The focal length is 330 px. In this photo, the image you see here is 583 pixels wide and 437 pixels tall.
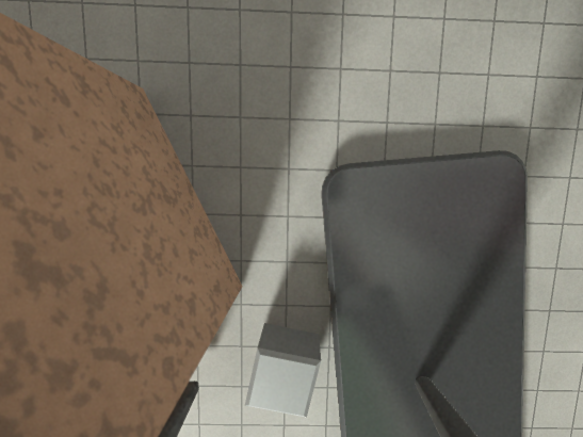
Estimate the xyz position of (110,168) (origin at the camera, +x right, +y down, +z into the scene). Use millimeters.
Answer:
(-40, -11, 79)

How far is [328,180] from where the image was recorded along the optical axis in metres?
0.12

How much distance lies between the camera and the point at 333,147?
123 mm

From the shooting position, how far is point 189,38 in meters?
0.12

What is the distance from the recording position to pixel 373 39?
0.12 metres

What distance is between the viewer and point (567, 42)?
115 millimetres

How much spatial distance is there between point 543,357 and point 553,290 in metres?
0.03

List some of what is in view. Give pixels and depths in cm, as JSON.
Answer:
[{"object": "phone", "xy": [426, 309], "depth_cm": 12.1}, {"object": "box", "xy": [17, 254], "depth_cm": 4.8}, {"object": "cube", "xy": [285, 370], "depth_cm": 11.2}]

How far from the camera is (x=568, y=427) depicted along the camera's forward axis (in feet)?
0.44

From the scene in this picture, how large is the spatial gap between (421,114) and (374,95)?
0.061 ft

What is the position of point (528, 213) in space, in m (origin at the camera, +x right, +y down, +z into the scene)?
(0.092, -0.002, 0.123)

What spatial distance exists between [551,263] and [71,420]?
0.15 meters

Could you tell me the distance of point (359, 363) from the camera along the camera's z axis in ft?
0.41

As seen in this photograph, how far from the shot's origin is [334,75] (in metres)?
0.12

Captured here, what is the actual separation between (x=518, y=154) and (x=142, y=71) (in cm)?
13.9
